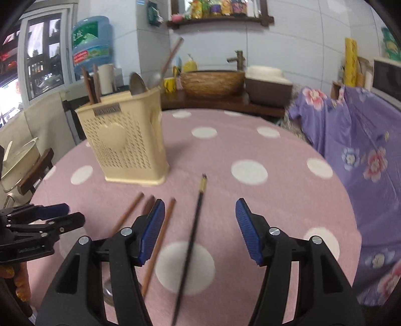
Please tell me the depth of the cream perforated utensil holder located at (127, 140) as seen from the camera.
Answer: Close to 21.1 centimetres.
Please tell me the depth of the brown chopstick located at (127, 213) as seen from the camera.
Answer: Close to 21.0 centimetres.
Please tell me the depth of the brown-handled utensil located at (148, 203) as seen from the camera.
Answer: Close to 21.7 centimetres.
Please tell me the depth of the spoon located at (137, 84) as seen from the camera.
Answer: Close to 20.6 centimetres.
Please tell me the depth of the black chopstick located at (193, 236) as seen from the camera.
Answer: Close to 18.0 centimetres.
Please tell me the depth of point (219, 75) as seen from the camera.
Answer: Close to 64.9 centimetres.
